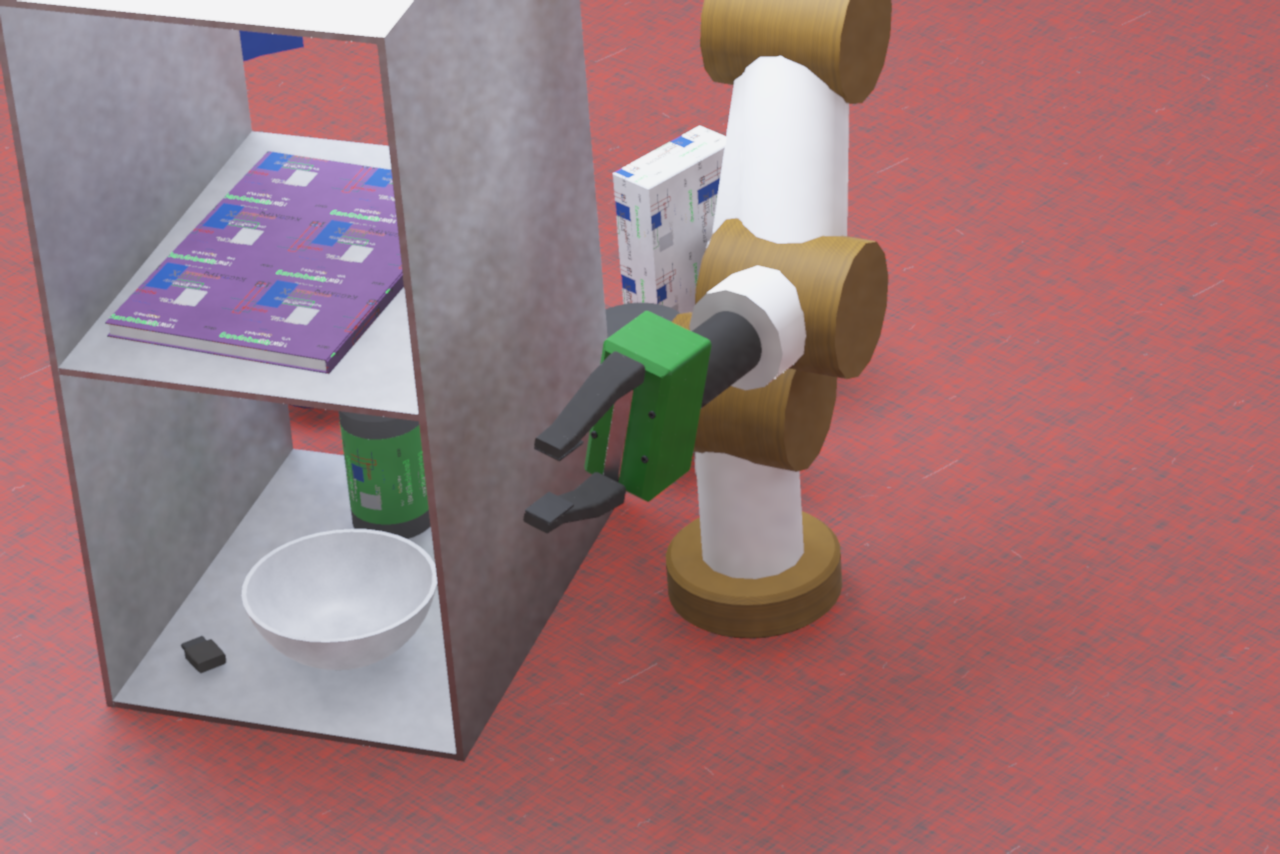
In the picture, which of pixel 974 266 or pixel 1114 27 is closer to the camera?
pixel 974 266

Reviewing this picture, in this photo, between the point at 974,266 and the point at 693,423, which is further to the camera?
the point at 974,266

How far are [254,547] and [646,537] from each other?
27.9 centimetres

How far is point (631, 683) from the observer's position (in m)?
2.910

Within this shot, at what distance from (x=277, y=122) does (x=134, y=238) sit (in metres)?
0.757

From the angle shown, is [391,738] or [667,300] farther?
[667,300]

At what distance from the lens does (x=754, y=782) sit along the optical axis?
2.809 meters

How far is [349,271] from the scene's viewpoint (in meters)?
2.836

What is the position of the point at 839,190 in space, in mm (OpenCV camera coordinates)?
(131, -155, 2834)

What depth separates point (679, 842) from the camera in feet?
9.060

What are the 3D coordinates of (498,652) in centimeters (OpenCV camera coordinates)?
(-9.5, 15.1, 288.7)

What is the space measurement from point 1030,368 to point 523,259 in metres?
0.526

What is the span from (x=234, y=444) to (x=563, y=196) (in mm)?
335

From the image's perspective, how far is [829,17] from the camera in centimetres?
281.7

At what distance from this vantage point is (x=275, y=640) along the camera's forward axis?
290.0 cm

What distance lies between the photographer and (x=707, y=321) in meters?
2.771

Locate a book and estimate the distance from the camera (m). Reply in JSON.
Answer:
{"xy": [277, 268], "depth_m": 2.846}

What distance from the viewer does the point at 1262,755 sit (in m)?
2.798
